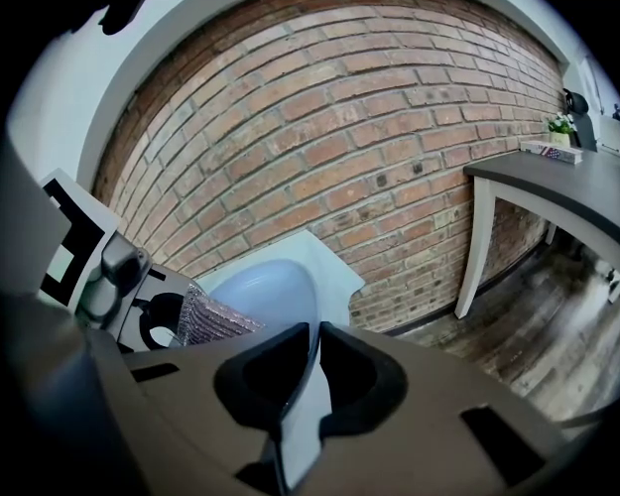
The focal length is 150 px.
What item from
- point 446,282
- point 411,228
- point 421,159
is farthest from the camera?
point 446,282

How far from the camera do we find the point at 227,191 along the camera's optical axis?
0.359 meters

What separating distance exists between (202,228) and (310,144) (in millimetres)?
395

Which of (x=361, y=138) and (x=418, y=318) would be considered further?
(x=418, y=318)

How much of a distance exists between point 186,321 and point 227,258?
415mm

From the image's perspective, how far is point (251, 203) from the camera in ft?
1.229

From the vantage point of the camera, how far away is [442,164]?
294mm

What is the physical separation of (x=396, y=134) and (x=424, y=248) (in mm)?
354

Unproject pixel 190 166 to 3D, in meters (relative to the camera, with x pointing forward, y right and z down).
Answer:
(0.322, -0.329, -0.226)

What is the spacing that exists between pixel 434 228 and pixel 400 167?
22.8 centimetres

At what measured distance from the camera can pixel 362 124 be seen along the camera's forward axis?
274 millimetres

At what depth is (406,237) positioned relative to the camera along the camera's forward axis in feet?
1.332

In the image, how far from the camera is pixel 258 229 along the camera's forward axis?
411 mm

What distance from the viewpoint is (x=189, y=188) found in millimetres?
353

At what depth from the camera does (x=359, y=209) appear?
37.4cm

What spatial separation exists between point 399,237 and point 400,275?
15.5cm

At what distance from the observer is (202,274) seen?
0.503 metres

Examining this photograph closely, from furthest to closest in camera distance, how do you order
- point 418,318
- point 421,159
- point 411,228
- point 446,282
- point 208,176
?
point 418,318
point 446,282
point 411,228
point 208,176
point 421,159

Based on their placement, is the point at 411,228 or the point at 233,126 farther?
the point at 411,228

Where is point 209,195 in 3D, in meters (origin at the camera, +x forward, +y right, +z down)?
(0.364, -0.280, -0.145)

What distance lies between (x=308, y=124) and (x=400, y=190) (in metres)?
0.280

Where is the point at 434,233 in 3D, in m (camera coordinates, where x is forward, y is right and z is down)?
(0.395, 0.396, -0.047)

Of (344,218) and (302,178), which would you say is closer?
(302,178)
